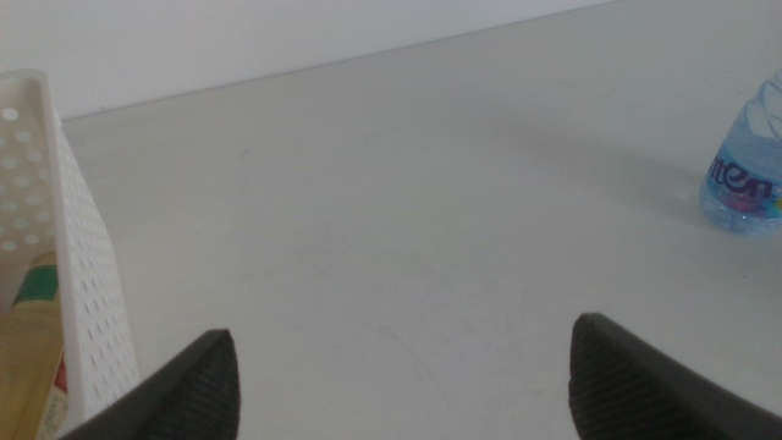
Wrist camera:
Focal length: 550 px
### For someone standing in front of the camera and facing it, is the dustbin at pixel (73, 269) to their right or left?
right

### Suppose the image is mirrored top-to-bottom; is the yellow-drink bottle at pixel (31, 356) then positioned higher in it than the dustbin at pixel (73, 269)?
yes

